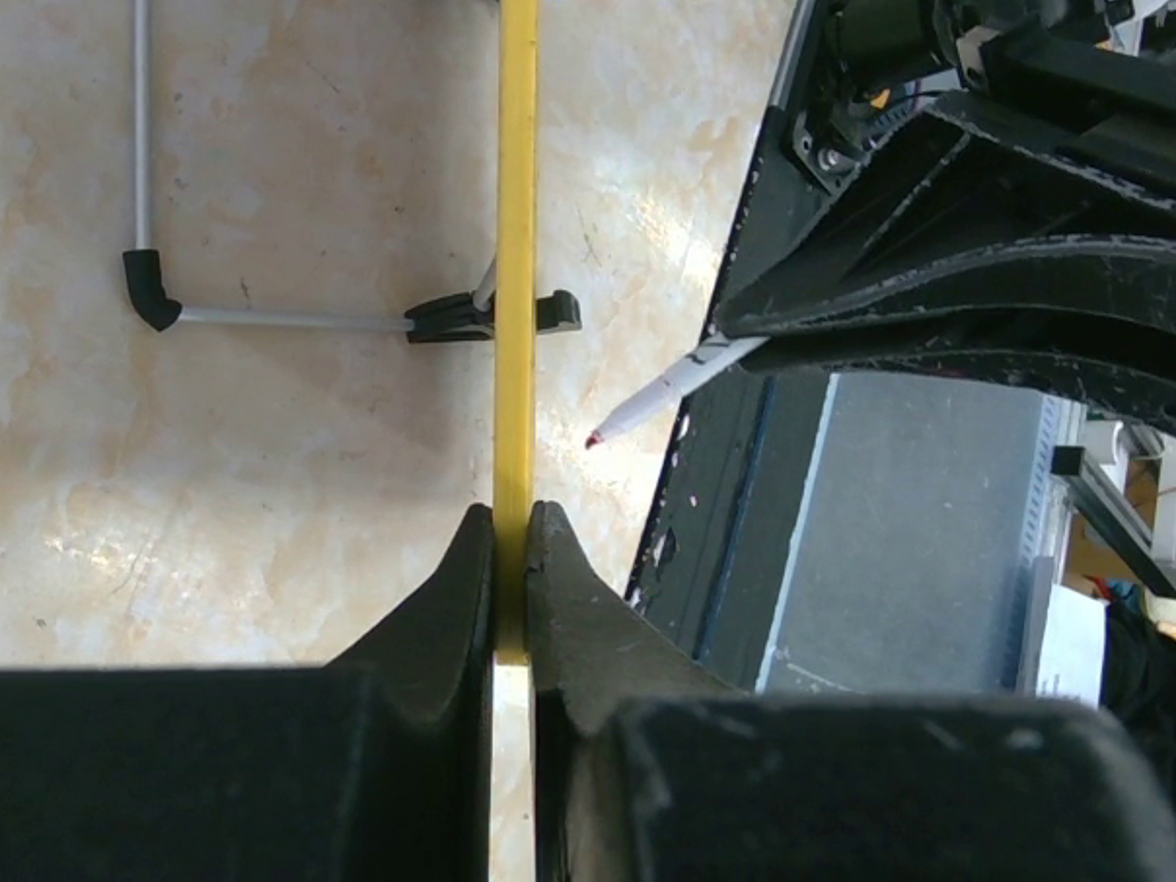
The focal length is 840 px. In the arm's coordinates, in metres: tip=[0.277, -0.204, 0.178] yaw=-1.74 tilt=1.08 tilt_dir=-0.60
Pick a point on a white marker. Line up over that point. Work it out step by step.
White marker: at (717, 351)
Going straight down, the gripper lands at: (209, 494)
Gap right in the picture ≈ 0.108 m
Gap up in the picture ≈ 0.044 m
Picture right, in the arm's axes = (cos(yaw), sin(yaw)) = (cos(-1.74), sin(-1.74)) = (-0.168, -0.986)
Picture up, in the arm's axes = (-sin(yaw), cos(yaw)) = (0.986, -0.168)
Move = gap right × picture right + gap up × picture up = 0.108 × (-0.168, -0.986) + 0.044 × (0.986, -0.168) = (0.025, -0.114) m
Goal = tip + move = (0.277, -0.204) + (0.025, -0.114) = (0.302, -0.318) m
Distance to move = √(0.025² + (-0.114)²) = 0.117 m
Lined up to begin with (within 0.02 m)? 0.117 ≥ 0.02, so no
